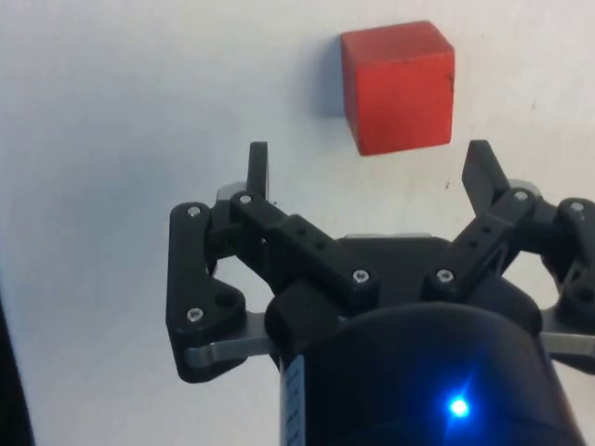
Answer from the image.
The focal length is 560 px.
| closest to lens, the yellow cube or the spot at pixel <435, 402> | not in this picture |
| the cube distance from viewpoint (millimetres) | 272 |
